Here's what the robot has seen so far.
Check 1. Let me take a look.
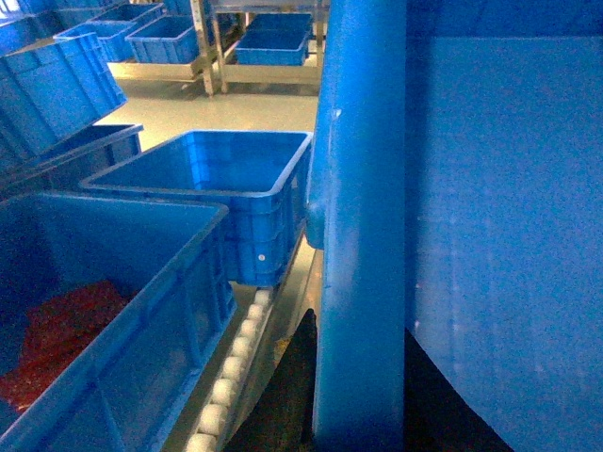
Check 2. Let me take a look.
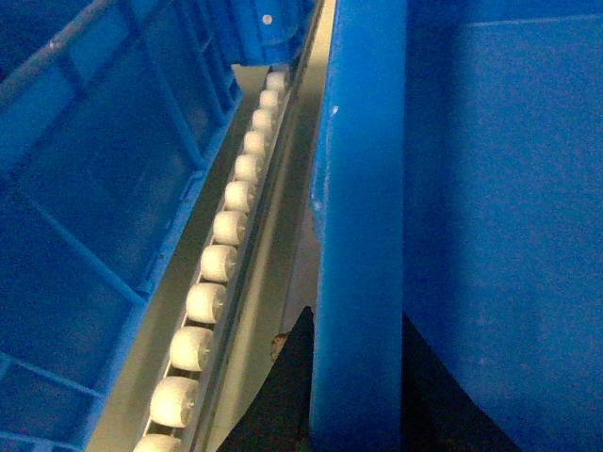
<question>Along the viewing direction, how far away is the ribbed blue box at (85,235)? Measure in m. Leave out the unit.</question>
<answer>0.223</answer>
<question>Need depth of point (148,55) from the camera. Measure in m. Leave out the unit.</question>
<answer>0.258</answer>
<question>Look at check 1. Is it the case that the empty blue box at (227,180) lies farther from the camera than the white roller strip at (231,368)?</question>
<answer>Yes</answer>
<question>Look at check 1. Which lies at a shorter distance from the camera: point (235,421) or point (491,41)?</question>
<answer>point (491,41)</answer>
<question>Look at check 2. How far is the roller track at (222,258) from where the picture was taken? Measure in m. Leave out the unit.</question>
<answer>0.312</answer>
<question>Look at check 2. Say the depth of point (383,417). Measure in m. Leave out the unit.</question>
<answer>0.063</answer>
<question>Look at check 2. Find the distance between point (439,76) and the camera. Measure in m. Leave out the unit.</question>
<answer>0.256</answer>
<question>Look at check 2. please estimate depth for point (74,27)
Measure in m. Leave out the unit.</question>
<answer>0.200</answer>
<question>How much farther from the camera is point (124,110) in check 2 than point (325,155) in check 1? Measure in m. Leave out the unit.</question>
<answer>0.163</answer>
